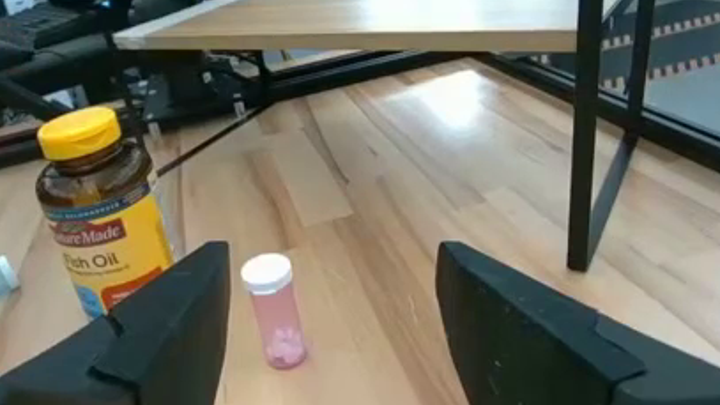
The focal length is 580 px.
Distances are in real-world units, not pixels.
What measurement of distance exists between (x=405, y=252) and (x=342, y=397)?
0.420ft

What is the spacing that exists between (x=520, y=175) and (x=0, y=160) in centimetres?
58.3

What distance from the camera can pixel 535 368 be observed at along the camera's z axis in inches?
3.07

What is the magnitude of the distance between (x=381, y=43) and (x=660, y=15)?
3.75 m

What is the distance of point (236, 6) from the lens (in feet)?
1.72

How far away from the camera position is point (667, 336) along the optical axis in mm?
316

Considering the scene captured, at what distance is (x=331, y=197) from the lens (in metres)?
0.48

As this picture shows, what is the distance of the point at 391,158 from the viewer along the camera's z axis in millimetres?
533

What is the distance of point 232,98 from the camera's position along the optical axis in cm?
68.2

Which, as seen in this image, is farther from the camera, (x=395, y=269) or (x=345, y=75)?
(x=345, y=75)

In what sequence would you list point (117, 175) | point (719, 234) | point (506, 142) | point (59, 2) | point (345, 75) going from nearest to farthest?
1. point (117, 175)
2. point (719, 234)
3. point (506, 142)
4. point (345, 75)
5. point (59, 2)

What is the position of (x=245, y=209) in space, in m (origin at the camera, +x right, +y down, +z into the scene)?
(-0.098, 0.006, 0.483)

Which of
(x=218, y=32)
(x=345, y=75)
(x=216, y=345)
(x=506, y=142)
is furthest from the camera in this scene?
(x=345, y=75)

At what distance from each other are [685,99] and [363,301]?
2.54 metres

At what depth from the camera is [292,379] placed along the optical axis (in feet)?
1.03

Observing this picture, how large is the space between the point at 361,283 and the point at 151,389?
1.046ft

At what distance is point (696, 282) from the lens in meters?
0.35

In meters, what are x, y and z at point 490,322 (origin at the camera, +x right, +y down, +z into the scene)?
(0.019, 0.017, 0.089)

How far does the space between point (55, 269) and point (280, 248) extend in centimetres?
18.3

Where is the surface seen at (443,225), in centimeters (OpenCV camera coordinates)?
(5.8, 1.6, 42.7)

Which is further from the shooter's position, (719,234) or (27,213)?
(27,213)

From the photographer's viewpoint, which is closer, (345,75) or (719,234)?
(719,234)

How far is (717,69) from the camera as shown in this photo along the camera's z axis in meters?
2.73
